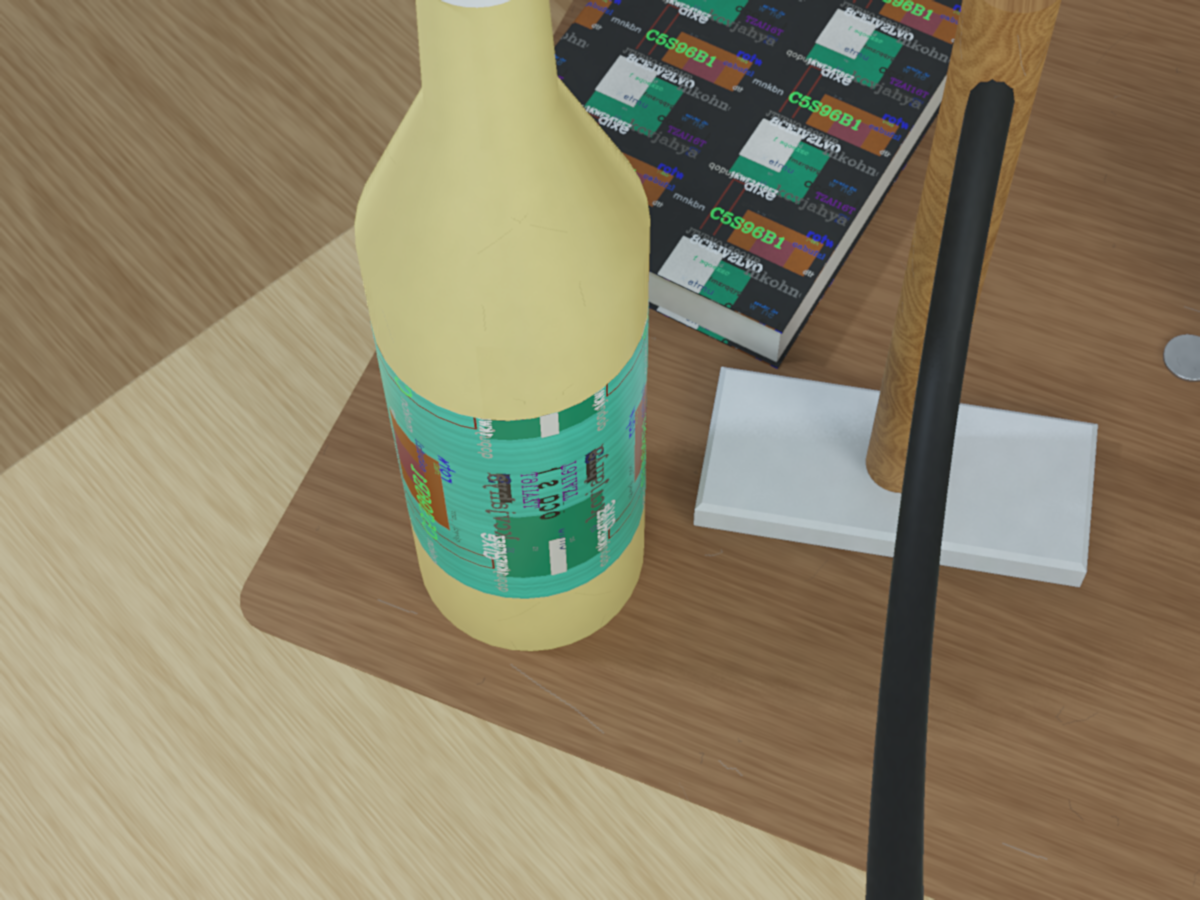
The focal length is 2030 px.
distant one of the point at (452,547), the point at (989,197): The point at (452,547).
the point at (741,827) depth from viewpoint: 63.5 centimetres.
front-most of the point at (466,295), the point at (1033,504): The point at (466,295).
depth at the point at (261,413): 71.1 centimetres.
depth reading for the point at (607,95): 74.8 centimetres.
